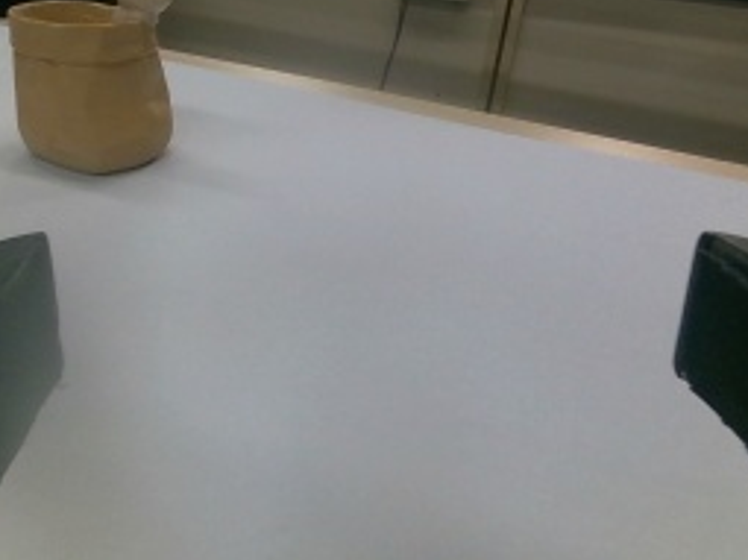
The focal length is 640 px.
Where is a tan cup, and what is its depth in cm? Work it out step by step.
Pixel: (89, 71)
Endpoints: (15, 92), (161, 78)
Size in pixels = sqrt((161 - 15)^2 + (92 - 78)^2) = 147 px
Physical size ≈ 7.6 cm
Depth = focal length * physical size / size in pixels = 640 * 7.6 / 147 = 33.1 cm
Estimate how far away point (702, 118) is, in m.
1.385
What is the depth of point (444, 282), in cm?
27.2
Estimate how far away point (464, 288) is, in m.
0.268
